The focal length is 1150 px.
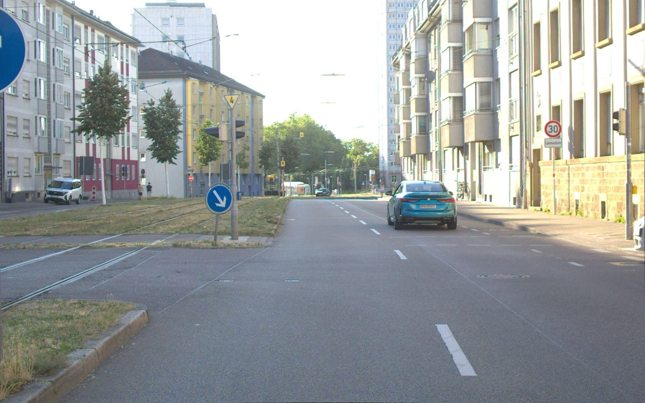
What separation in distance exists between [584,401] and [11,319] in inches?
244

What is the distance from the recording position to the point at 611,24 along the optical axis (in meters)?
34.8

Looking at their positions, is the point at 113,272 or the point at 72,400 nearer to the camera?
the point at 72,400

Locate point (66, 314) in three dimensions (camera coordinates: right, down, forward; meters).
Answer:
(-2.56, 1.18, 11.61)

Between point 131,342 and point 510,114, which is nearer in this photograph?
point 131,342

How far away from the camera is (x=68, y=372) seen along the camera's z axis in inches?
297

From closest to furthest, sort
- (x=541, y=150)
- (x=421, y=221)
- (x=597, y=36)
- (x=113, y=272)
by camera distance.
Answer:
(x=113, y=272), (x=421, y=221), (x=597, y=36), (x=541, y=150)

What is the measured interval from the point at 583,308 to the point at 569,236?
52.3 feet

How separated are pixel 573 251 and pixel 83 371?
1715 centimetres

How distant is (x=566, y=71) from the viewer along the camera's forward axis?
4069 cm

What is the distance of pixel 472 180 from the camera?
64.1 meters

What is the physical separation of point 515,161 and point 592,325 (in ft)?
128

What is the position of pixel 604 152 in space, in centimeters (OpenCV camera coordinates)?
(876, -137, 3544)

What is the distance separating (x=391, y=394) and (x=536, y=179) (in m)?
38.5

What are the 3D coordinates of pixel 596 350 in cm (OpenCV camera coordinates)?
(243, 134, 1014)

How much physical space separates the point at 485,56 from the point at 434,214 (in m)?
22.8

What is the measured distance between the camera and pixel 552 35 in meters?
42.6

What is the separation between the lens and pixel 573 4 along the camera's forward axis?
39.4m

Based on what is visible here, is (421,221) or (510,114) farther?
(510,114)

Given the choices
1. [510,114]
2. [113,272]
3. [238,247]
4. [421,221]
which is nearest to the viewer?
[113,272]

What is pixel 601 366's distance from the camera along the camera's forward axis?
936 centimetres

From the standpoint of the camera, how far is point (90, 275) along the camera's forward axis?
56.7 ft

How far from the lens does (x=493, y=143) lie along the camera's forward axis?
56.8 m
